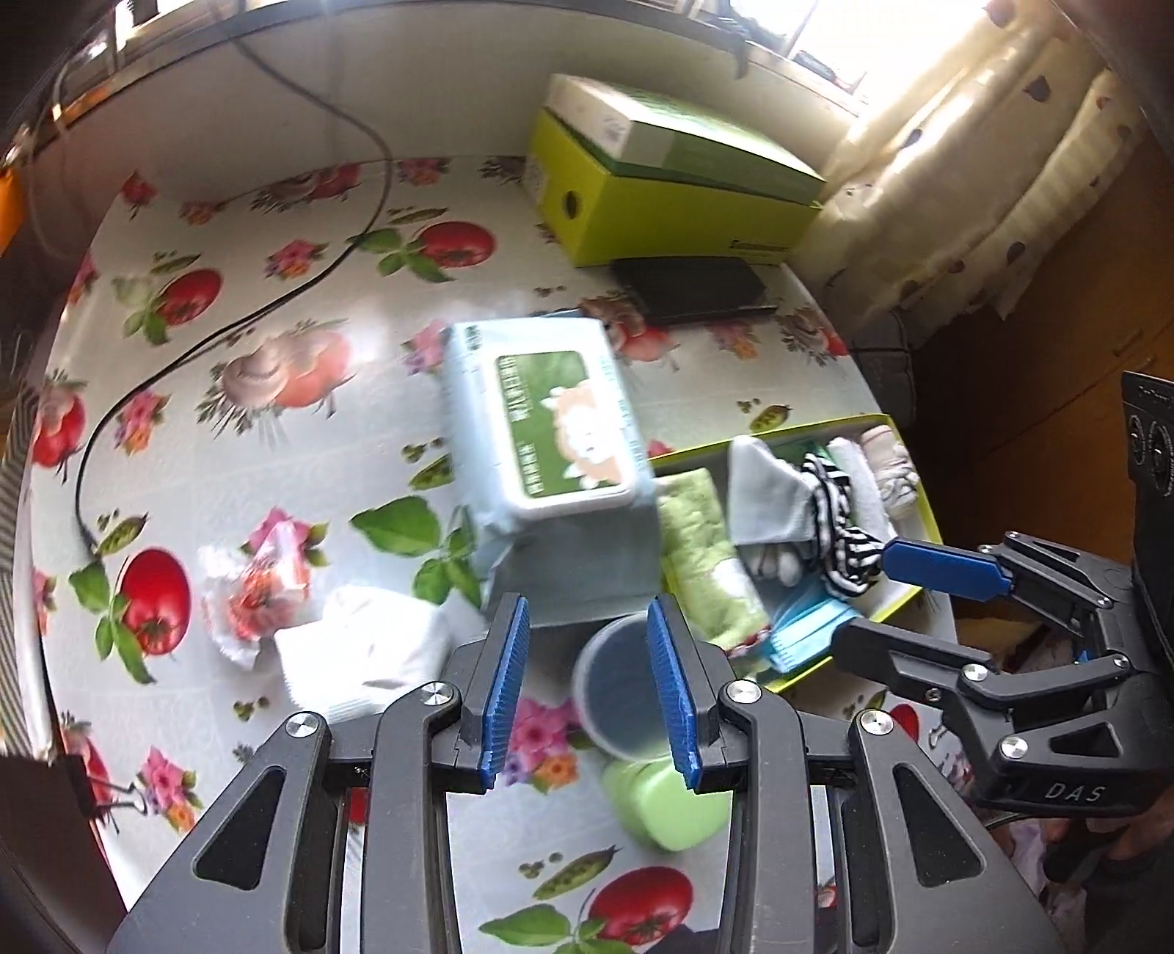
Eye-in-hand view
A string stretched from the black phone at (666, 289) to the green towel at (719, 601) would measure 265 mm.
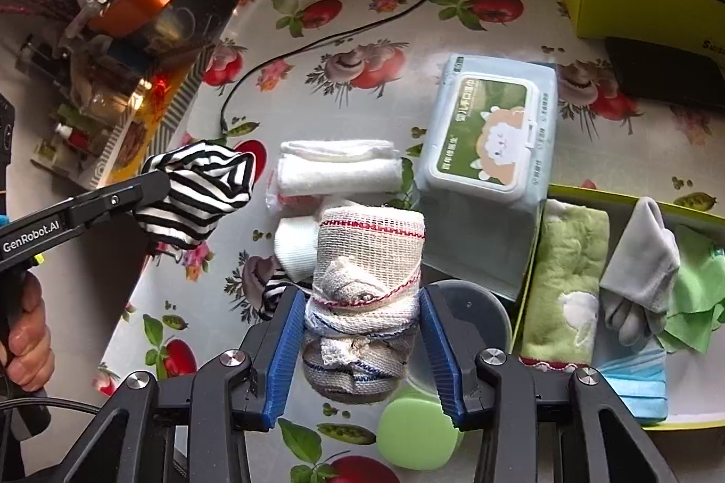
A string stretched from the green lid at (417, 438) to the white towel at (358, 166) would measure 202 mm.
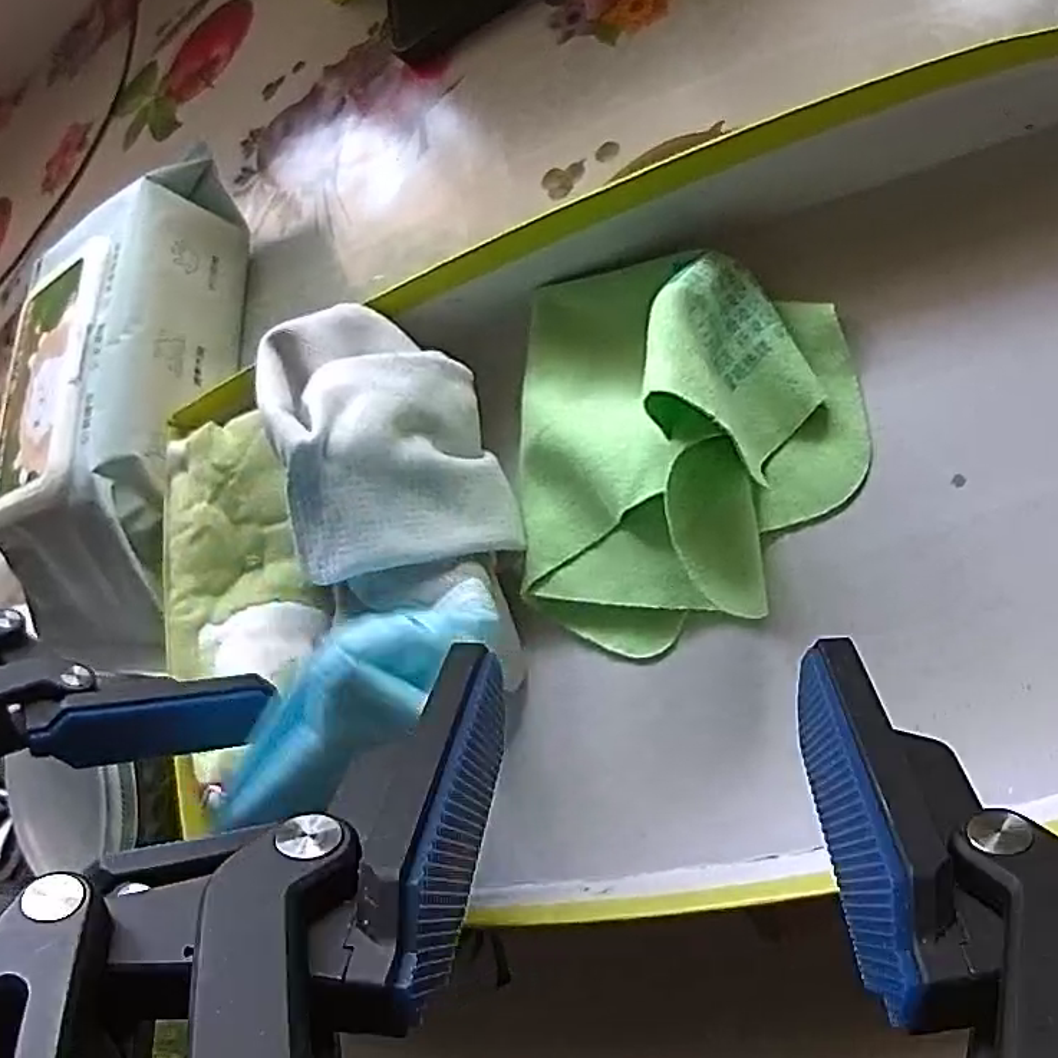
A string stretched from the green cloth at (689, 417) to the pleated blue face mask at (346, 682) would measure 83 mm.
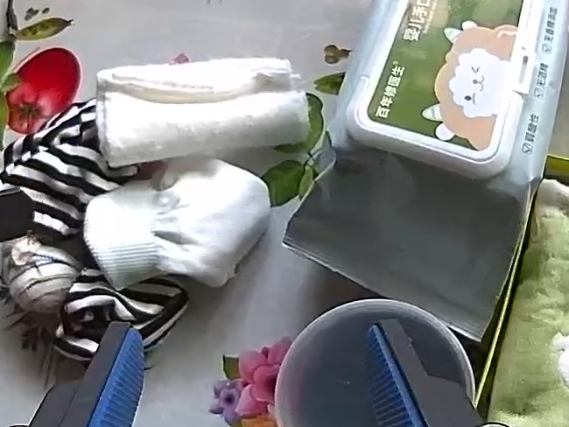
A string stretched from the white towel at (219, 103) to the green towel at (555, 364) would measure 190 mm.
